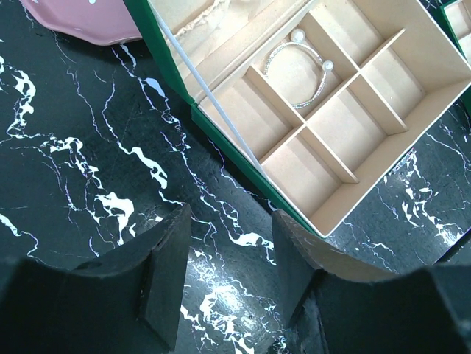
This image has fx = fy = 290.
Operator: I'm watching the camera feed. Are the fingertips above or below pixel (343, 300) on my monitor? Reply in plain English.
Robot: The fingertips appear above pixel (343, 300) in the 2D image.
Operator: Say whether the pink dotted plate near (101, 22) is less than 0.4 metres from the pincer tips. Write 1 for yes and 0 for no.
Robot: 1
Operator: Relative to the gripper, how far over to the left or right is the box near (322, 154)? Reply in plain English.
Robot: The left/right gap between the gripper fingers and the box near (322, 154) measures 9.3 centimetres to the right.
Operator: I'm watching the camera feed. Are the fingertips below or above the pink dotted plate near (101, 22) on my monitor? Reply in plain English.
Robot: In the photo, the fingertips are below the pink dotted plate near (101, 22).
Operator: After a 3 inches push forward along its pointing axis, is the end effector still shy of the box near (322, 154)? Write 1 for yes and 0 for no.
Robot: 1
